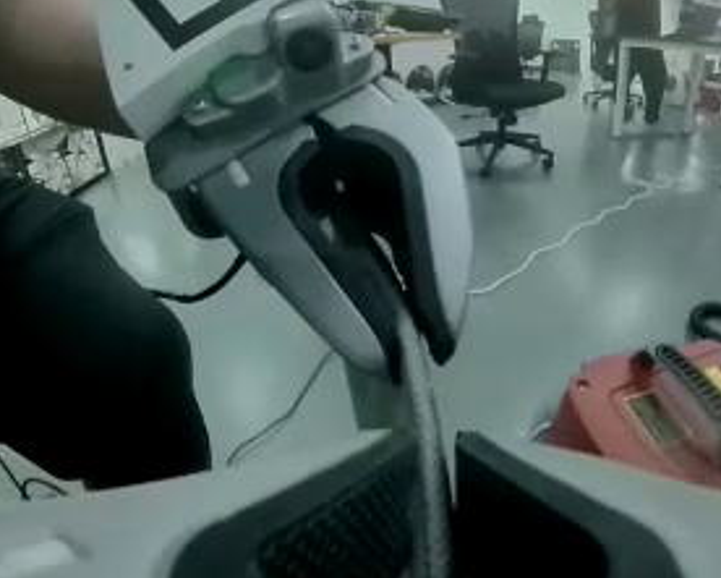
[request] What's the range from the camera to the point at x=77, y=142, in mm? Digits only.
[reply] 2498
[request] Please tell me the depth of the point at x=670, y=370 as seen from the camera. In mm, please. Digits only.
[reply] 257
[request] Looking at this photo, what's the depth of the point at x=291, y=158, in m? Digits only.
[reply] 0.143
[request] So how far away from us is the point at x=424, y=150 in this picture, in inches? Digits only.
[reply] 5.7
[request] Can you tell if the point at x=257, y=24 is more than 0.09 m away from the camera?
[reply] Yes.
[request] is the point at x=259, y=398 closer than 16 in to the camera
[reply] No.
